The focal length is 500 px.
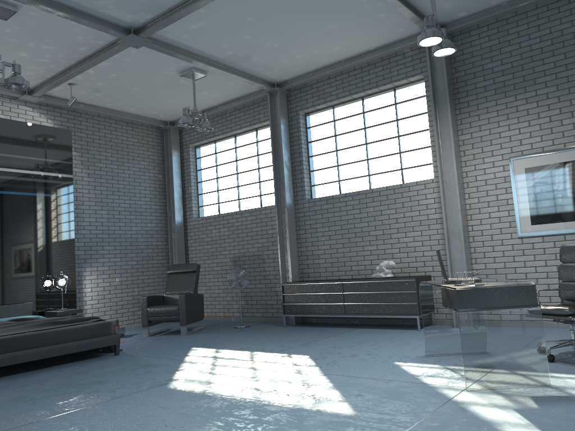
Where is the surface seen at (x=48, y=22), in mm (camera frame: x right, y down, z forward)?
(-2828, -2277, 5879)

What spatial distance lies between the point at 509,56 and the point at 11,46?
637cm

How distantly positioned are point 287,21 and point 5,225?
202 inches

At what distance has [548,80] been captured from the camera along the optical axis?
6040 mm

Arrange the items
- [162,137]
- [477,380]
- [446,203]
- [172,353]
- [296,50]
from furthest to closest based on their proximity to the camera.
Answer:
[162,137] → [296,50] → [446,203] → [172,353] → [477,380]

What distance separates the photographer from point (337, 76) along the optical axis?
793 centimetres

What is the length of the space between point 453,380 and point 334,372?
1028 mm

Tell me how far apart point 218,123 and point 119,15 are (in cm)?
386

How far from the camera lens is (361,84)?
7.65 metres

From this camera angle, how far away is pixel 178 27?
20.4ft

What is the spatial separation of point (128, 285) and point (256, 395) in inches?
238

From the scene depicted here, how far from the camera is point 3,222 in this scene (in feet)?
24.5

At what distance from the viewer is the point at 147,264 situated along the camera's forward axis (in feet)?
31.4

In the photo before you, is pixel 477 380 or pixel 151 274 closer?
pixel 477 380

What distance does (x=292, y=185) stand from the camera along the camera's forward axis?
331 inches

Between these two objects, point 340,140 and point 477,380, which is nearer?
point 477,380

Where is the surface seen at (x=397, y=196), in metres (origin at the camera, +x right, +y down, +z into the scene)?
(1.60, -0.27, 7.21)

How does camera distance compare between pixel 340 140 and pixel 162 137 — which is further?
pixel 162 137

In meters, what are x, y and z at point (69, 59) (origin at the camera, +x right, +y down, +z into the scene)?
(-3.02, -2.16, 6.92)

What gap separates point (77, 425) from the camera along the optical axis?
131 inches

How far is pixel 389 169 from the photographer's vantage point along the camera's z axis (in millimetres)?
7526

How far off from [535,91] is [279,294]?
4912 mm

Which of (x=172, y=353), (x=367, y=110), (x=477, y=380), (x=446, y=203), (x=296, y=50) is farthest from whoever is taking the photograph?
(x=367, y=110)
